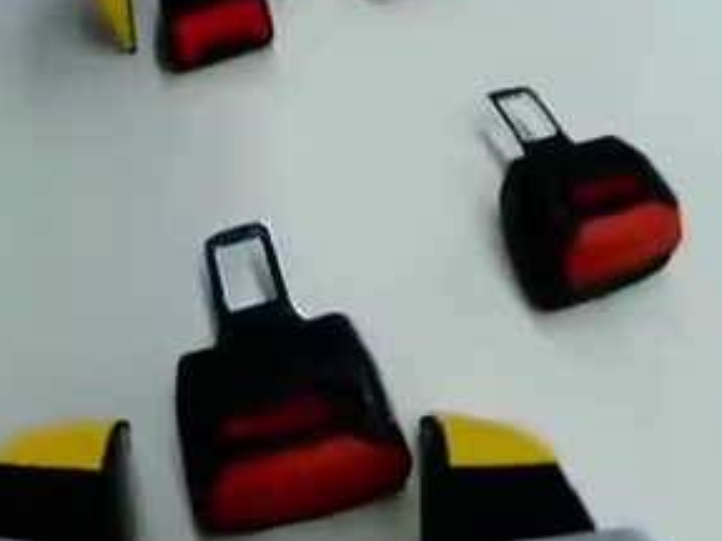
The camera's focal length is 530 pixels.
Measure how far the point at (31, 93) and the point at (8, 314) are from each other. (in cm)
13.8 centimetres
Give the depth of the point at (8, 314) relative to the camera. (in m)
0.156 metres
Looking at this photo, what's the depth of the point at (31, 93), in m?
0.225 metres
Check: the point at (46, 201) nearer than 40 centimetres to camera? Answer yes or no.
Yes
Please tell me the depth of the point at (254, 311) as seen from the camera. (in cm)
14.0 centimetres
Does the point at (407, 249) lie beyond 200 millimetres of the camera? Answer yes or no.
No
